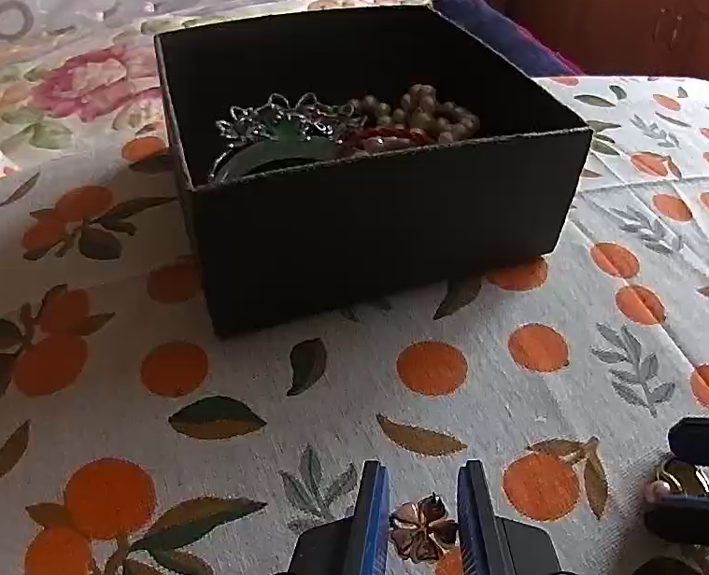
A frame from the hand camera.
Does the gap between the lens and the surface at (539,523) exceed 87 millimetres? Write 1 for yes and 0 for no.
1
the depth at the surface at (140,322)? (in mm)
181 millimetres
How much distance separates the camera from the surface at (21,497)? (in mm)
135 millimetres
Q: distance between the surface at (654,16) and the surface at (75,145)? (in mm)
1386 millimetres
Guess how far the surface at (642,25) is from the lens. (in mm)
1305 millimetres
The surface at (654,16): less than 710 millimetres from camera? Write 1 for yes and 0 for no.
0
